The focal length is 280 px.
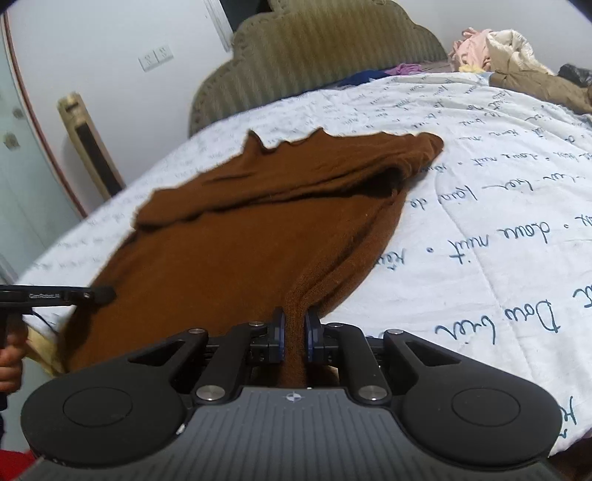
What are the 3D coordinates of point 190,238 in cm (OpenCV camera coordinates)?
(-11.7, -1.2, 30.1)

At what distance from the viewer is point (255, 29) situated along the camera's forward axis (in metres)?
1.143

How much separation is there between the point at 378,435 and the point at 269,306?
0.133 meters

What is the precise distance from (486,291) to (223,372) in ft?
0.518

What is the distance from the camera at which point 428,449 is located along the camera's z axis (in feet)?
0.123

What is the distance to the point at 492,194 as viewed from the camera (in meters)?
0.198

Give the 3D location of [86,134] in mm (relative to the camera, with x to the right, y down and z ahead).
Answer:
(-930, -516, 903)

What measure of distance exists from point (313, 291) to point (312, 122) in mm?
514

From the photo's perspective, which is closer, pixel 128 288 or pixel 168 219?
pixel 128 288

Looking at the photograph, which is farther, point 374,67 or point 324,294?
point 374,67

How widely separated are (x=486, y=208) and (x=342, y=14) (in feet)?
5.898

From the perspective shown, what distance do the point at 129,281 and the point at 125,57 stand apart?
1435 millimetres

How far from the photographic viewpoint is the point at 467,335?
124 millimetres

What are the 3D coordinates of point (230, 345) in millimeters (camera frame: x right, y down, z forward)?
(-19, 30, 81)

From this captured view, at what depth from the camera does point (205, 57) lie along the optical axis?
45.95 inches

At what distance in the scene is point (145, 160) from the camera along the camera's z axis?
129.1 centimetres

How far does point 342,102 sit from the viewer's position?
0.648 metres

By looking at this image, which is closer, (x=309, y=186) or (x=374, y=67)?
(x=309, y=186)

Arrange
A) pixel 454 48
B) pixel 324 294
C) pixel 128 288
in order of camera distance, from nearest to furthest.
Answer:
pixel 324 294, pixel 128 288, pixel 454 48

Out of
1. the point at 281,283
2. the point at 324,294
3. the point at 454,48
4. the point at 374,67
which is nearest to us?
the point at 324,294

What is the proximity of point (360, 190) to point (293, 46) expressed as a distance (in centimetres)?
148.8

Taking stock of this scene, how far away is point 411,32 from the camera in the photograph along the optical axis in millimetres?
1463

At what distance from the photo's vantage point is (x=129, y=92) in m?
1.083
